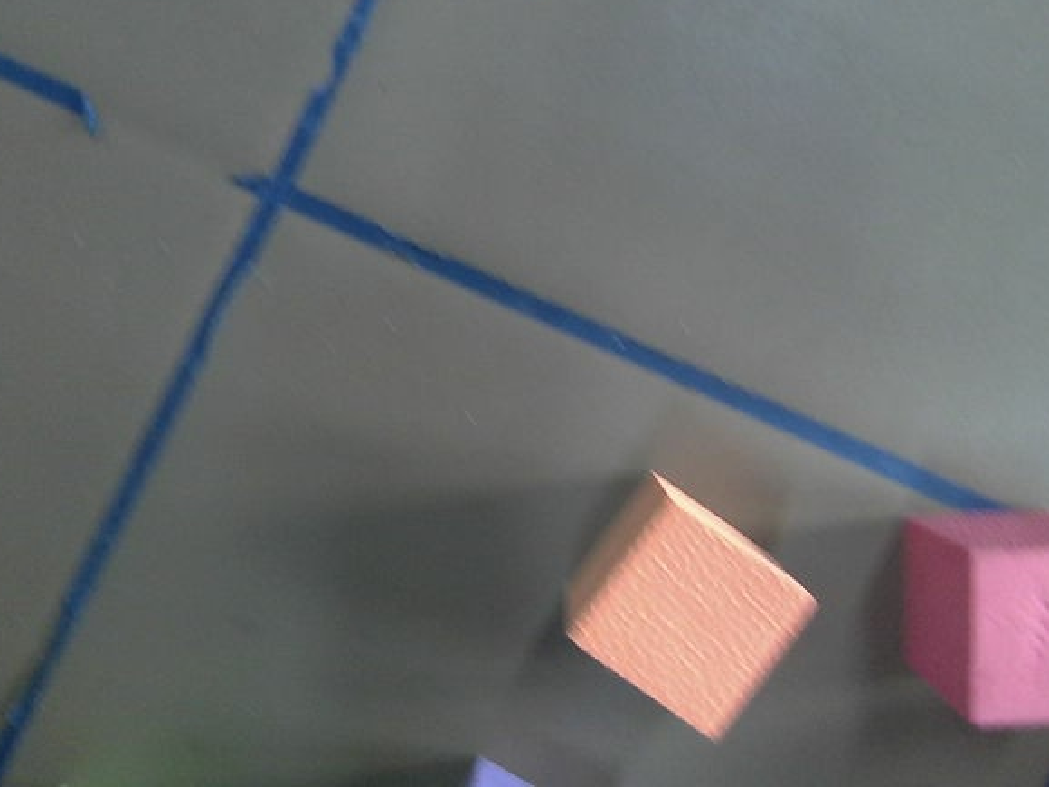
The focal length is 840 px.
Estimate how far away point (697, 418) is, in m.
0.341
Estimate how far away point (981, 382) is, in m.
0.339
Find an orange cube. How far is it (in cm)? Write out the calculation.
Location: (682, 605)
Edges: (629, 681), (739, 532)
Size in the image = √((739 - 629)² + (681 - 532)²) = 185 px
Actual size ≈ 6.2 cm
Depth = focal length · actual size / size in the image = 840 · 6.2 / 185 = 28.2 cm
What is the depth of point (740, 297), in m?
0.340
